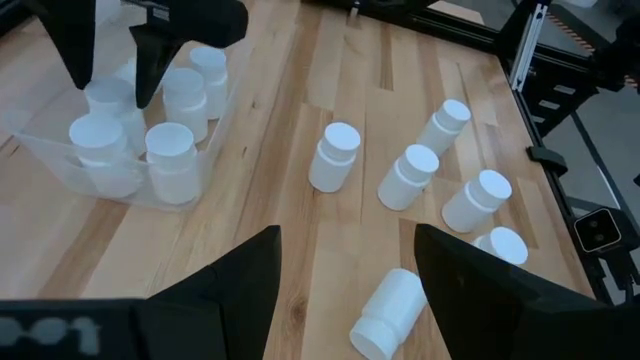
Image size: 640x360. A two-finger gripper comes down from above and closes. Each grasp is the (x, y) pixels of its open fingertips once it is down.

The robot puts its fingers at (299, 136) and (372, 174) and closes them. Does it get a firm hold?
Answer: Yes

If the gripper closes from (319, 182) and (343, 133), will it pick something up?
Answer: Yes

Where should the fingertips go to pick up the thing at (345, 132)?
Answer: [[306, 146], [361, 168]]

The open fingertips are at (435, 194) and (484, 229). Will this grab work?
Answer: No

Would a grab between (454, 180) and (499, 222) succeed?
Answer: Yes

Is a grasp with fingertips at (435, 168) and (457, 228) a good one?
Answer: No

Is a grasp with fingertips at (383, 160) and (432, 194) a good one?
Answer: Yes

